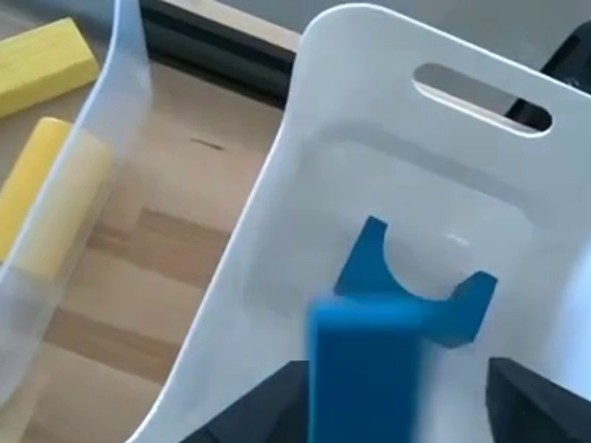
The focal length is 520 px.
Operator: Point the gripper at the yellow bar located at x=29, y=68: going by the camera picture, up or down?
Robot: up
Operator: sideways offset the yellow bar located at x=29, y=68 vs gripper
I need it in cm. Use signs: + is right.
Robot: -15.0
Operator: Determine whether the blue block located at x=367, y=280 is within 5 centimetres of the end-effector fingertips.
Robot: no
